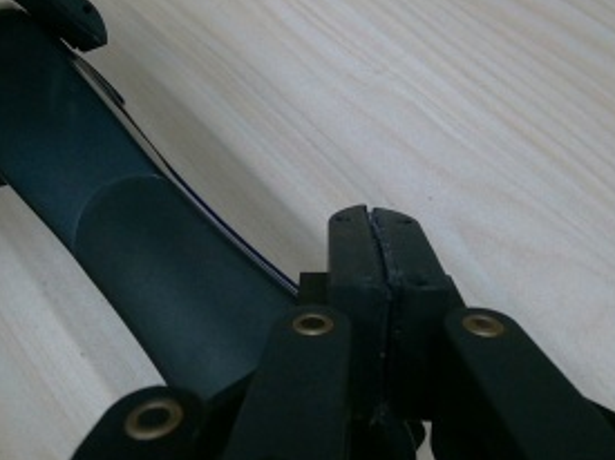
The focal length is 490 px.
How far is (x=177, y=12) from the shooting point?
0.24m

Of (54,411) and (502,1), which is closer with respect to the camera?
(54,411)

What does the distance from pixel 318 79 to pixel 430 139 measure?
0.06 m

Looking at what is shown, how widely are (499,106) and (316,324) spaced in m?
0.18

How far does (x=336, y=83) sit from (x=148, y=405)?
0.19 metres

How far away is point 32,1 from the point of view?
0.17 m

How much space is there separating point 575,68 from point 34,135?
223 mm

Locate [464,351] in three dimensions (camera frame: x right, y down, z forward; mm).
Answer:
(21, 16, 65)

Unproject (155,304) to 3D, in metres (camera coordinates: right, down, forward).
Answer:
(-0.044, 0.022, 0.144)

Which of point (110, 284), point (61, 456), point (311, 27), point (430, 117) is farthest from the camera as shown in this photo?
point (311, 27)

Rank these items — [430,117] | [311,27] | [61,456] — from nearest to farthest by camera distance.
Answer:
[61,456] < [430,117] < [311,27]

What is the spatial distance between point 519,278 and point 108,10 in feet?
0.77

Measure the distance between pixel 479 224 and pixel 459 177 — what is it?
0.02 m

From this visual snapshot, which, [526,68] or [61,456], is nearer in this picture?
[61,456]

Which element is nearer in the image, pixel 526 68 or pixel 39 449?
pixel 39 449

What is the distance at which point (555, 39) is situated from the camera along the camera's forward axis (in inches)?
8.66

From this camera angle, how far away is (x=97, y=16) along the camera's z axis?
17.7 centimetres

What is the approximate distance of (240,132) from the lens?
0.22 m

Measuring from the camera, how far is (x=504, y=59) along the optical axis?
219 mm

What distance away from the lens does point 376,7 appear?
233 millimetres

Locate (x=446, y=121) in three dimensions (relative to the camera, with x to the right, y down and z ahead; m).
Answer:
(0.061, -0.048, 0.211)

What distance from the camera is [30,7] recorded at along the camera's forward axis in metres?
0.17

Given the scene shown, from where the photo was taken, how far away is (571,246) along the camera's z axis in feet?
0.62
